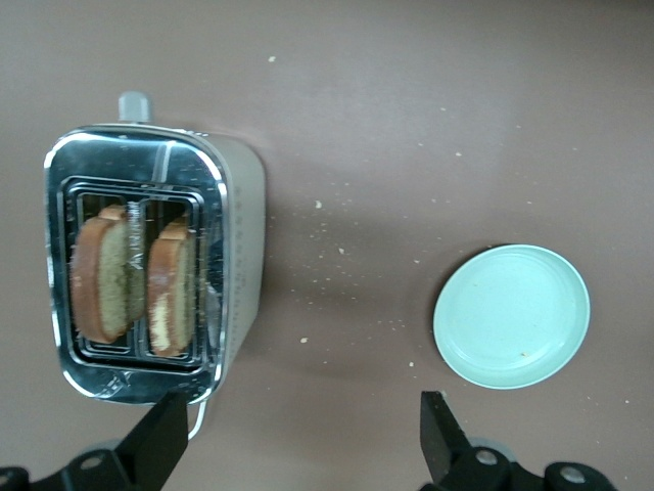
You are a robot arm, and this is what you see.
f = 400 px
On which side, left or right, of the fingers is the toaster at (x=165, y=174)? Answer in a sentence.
To reach the toaster at (x=165, y=174), the hand has to go left.
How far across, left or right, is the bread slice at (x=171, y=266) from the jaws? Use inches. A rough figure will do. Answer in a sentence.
Compared with the fingertips, the bread slice at (x=171, y=266) sits off to the side by 4 in left.
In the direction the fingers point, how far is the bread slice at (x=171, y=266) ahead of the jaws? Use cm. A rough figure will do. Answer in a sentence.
Along the gripper's pointing direction, the bread slice at (x=171, y=266) lies ahead of the fingertips by 13 cm.
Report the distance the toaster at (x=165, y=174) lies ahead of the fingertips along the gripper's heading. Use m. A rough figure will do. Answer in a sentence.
Along the gripper's pointing direction, the toaster at (x=165, y=174) lies ahead of the fingertips by 0.15 m.
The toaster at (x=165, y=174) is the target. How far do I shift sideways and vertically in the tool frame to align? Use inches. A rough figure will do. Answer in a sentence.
The in-plane displacement from the gripper axis to the toaster at (x=165, y=174) amounts to 5 in left and 4 in up.
